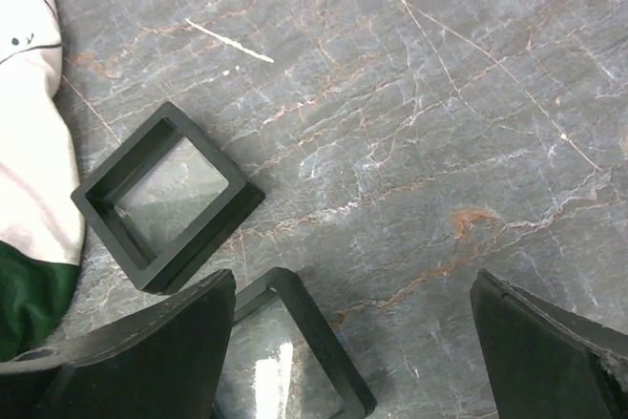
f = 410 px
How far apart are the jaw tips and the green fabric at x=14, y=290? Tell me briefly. 16.7 cm away.
